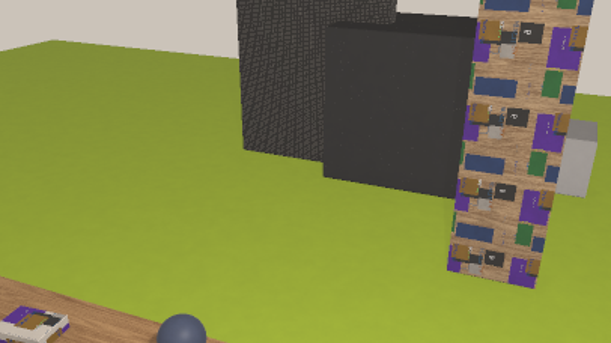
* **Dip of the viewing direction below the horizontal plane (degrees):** 22°
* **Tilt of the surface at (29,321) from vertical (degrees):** 90°
